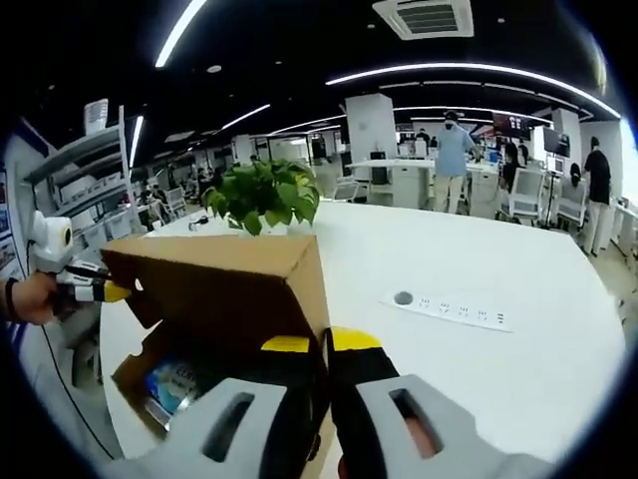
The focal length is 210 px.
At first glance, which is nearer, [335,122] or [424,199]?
[424,199]

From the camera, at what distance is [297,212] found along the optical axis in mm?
606

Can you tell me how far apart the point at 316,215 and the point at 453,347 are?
780 millimetres

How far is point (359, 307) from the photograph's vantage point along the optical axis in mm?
381

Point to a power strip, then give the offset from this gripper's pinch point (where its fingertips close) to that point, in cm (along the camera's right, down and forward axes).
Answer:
[454, 308], offset (24.2, 8.2, 19.3)

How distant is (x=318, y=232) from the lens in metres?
0.756

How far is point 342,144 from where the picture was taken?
538.4 centimetres

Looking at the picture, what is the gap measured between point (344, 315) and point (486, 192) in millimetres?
2692

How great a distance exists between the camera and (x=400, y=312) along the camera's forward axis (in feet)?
1.144

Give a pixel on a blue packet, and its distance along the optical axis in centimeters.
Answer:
[174, 384], 18.9 centimeters

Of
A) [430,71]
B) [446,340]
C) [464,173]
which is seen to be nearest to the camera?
[446,340]

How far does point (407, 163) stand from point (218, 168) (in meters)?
4.959

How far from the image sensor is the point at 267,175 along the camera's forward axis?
0.538m

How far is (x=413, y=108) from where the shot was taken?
461.3 centimetres

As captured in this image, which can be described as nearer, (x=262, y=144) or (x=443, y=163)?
(x=443, y=163)

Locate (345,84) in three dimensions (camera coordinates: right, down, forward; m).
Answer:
(0.601, -3.570, 3.984)

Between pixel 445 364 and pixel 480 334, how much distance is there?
0.094 m

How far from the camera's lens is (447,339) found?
0.266 metres

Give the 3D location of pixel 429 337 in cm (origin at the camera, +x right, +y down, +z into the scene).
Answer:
(17.8, 16.6, 28.1)
